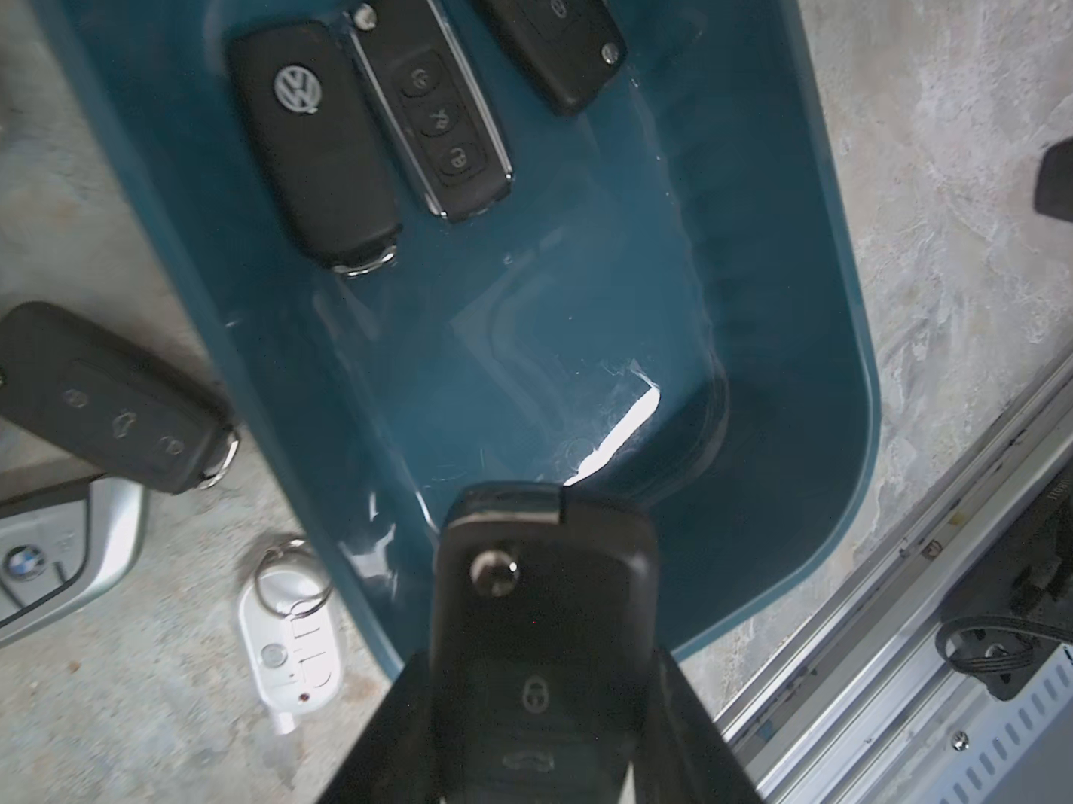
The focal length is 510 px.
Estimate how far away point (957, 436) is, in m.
0.259
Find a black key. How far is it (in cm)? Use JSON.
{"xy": [309, 121], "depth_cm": 14.5}
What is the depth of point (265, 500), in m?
0.175
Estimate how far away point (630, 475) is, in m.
0.205
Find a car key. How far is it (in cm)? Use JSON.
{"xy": [73, 382], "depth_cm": 14.4}
